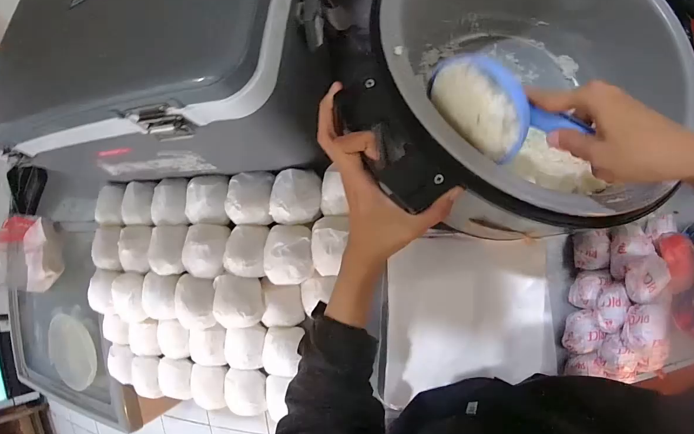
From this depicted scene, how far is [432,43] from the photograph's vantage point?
49.4 centimetres

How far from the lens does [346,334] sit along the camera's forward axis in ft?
1.145

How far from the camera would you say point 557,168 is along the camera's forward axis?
391 millimetres

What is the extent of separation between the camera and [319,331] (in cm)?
36.3

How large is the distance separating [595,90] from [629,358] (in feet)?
1.508

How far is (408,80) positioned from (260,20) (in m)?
0.132

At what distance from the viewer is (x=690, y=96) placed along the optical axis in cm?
24.2

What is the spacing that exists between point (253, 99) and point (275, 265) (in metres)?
0.277

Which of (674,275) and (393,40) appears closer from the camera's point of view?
(393,40)

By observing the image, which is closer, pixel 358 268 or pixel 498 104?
pixel 498 104

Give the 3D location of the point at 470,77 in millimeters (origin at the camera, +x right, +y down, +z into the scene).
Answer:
(89, -105, 245)

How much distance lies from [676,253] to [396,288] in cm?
46.4

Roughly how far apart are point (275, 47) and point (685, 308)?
2.415ft

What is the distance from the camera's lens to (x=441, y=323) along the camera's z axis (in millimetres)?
538

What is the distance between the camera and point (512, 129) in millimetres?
249

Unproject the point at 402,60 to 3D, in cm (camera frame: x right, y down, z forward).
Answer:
(4.2, -13.1, 28.1)

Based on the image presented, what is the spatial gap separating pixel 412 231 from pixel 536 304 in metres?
0.334

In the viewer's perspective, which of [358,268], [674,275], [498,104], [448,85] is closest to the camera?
[498,104]

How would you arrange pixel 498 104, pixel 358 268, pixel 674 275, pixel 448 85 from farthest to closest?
pixel 674 275, pixel 358 268, pixel 448 85, pixel 498 104

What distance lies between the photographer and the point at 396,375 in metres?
0.537

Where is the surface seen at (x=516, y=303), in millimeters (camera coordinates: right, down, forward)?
(263, 139, 516)

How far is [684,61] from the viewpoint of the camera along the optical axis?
243 mm

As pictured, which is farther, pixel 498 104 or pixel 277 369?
pixel 277 369
